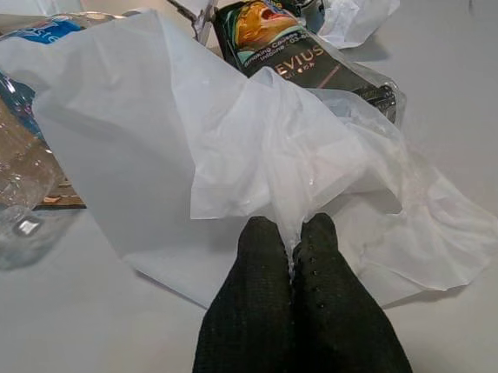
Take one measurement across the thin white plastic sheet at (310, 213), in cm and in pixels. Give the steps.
Real span ≈ 12.8 cm
Endpoints: (35, 100), (471, 279)
Span in pixels = √((471 - 35)² + (279 - 100)²) = 471 px
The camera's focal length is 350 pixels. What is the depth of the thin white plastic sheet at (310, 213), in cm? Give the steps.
Depth = focal length × real span / span in pixels = 350 × 12.8 / 471 = 9.5 cm
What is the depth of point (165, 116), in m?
0.098
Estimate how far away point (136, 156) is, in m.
0.099
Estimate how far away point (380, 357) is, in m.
0.056
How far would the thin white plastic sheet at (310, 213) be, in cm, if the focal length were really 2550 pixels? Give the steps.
Depth = focal length × real span / span in pixels = 2550 × 12.8 / 471 = 69.3 cm
